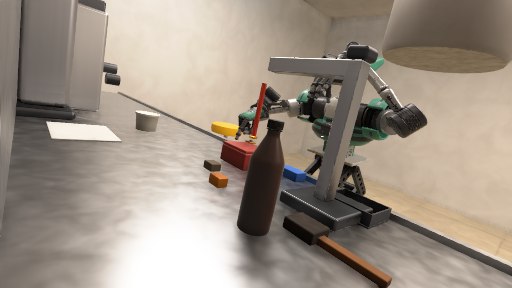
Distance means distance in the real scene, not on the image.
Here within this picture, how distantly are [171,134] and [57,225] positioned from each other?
921mm

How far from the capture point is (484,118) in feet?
13.164

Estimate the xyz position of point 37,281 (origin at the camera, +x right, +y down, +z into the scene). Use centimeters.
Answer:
(-25.9, 16.3, 30.7)

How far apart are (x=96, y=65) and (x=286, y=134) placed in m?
4.949

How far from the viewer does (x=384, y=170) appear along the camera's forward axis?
5076 millimetres

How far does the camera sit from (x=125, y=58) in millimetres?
3518

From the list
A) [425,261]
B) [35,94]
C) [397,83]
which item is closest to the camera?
[425,261]

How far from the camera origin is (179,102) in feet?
13.719

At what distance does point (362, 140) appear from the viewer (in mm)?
1258

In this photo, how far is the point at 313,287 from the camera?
398 millimetres

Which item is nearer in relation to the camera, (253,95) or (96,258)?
(96,258)

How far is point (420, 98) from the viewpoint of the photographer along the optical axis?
183.70 inches

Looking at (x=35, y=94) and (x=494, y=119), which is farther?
(x=494, y=119)

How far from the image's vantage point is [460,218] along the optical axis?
3.946 m

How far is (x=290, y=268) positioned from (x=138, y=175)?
47.0 cm

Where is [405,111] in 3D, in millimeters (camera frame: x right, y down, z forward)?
(507, -110, 878)

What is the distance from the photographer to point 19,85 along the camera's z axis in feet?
3.475

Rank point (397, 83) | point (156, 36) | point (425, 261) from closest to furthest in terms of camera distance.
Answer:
point (425, 261), point (156, 36), point (397, 83)

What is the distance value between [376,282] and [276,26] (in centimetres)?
527.5

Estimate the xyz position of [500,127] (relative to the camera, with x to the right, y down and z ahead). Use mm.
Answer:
(3664, -247, 3875)

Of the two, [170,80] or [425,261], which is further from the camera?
[170,80]

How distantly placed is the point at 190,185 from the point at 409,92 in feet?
17.093

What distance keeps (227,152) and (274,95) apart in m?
0.327
